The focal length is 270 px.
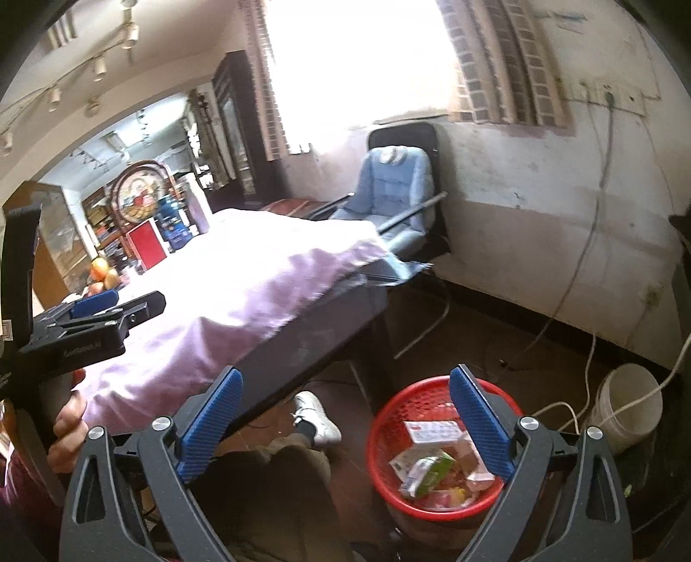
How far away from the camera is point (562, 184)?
0.59 meters

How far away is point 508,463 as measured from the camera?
5.7cm

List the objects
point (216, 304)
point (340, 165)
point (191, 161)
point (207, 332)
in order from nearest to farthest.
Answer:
point (207, 332) → point (216, 304) → point (340, 165) → point (191, 161)

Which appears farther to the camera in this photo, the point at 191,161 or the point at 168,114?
the point at 191,161

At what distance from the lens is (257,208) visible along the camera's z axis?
75.17 inches

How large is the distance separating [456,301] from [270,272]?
116.4 cm

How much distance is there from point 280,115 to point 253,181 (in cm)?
80.3

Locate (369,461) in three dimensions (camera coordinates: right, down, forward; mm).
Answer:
(27, 205, 281)

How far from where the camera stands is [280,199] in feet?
6.48

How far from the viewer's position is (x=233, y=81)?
1373 millimetres

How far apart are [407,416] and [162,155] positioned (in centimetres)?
544.4

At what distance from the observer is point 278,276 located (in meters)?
0.30

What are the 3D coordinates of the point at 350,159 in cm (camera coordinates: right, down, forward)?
(1.3, -73.3, 131.0)

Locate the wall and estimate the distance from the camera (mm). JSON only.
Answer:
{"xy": [540, 203], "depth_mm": 696}

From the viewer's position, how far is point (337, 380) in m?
1.09

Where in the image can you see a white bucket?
[638, 386]

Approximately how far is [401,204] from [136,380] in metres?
1.04

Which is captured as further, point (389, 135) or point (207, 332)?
point (389, 135)

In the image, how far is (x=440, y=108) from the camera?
0.76 m
